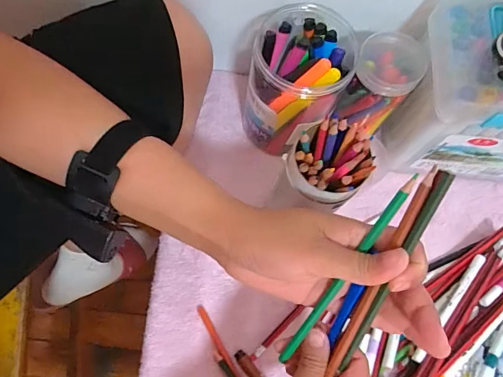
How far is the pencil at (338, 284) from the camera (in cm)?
27.6
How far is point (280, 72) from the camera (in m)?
0.386
